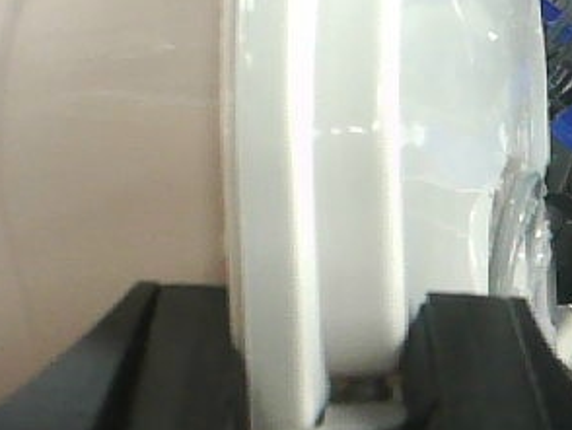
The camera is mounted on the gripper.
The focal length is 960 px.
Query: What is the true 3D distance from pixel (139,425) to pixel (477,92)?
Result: 0.080 metres
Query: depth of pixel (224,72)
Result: 0.105 metres
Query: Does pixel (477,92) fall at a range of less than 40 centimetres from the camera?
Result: Yes
